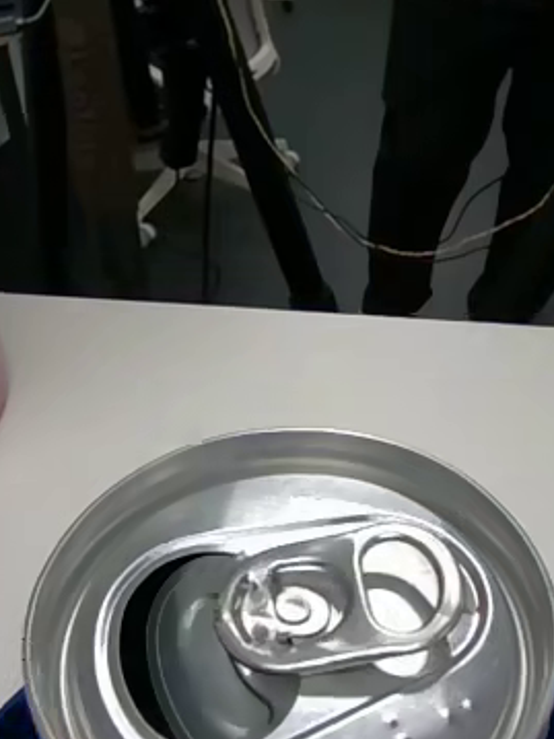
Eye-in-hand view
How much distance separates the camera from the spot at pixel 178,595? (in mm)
About 85 mm

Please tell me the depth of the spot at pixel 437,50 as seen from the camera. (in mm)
About 1286 mm

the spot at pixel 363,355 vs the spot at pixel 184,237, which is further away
The spot at pixel 184,237

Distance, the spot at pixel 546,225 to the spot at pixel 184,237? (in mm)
About 1693 mm

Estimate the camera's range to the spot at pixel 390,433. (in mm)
About 258 mm

